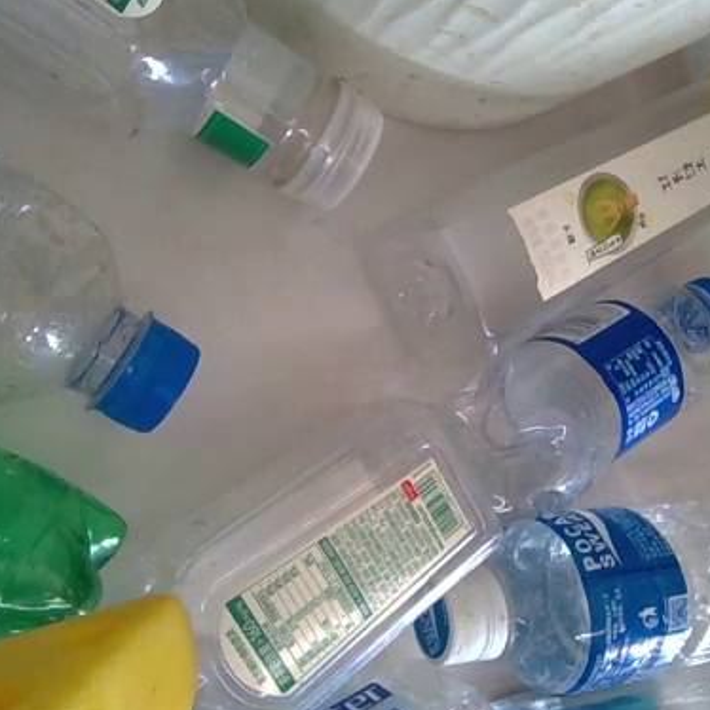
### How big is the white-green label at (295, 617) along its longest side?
77 millimetres.

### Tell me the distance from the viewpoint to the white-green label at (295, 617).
195 millimetres.

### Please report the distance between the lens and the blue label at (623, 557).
256 millimetres.

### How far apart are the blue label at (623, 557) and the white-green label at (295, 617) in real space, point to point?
118 millimetres.

